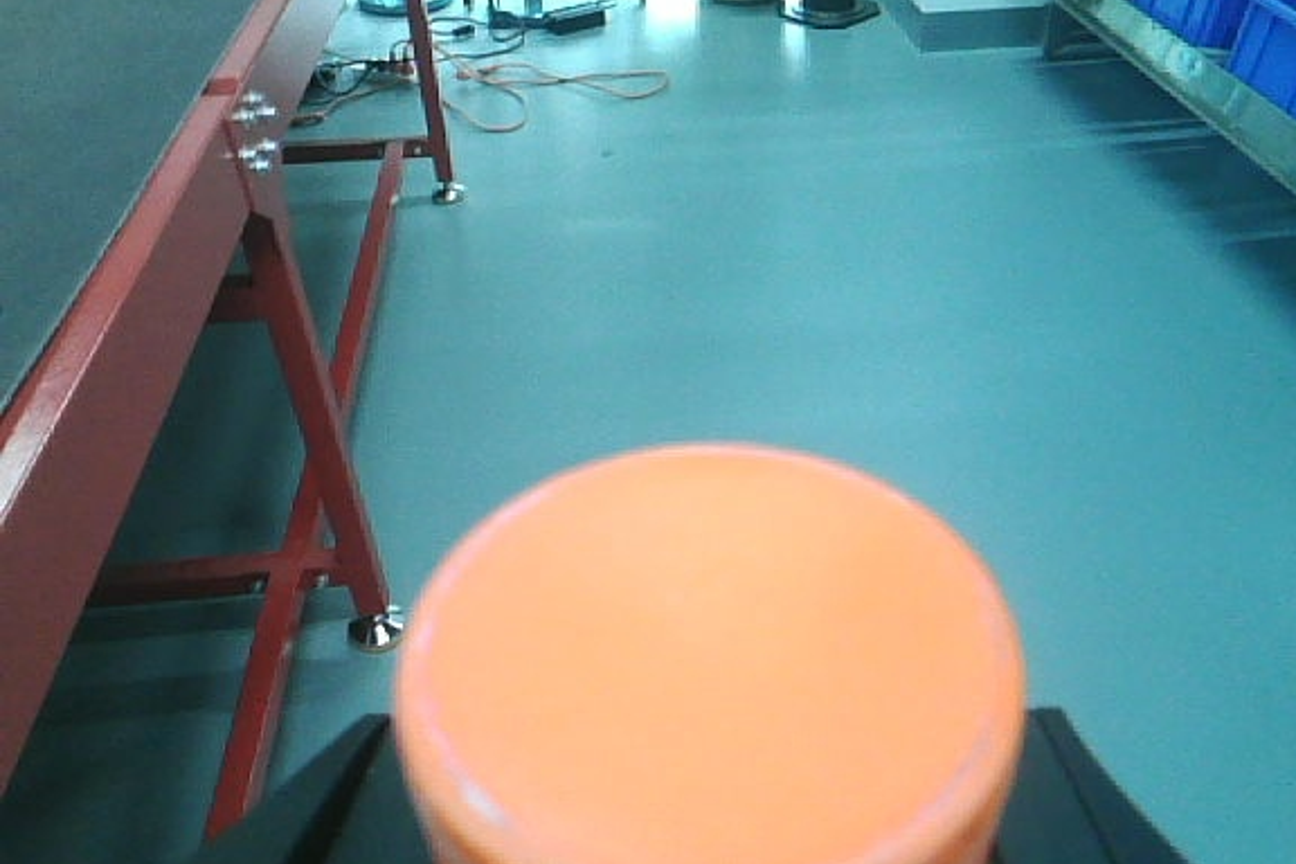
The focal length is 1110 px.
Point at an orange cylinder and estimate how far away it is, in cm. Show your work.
Position in the image: (709, 653)
Opposite edges: (399, 749), (1020, 749)
Span in pixels = 1020 − 399 = 621 px
True span ≈ 4.5 cm
Distance from the camera = focal length × true span / span in pixels = 1110 × 4.5 / 621 = 8.0 cm
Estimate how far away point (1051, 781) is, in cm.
10.0
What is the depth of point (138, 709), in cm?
142.4
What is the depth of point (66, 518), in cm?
66.9
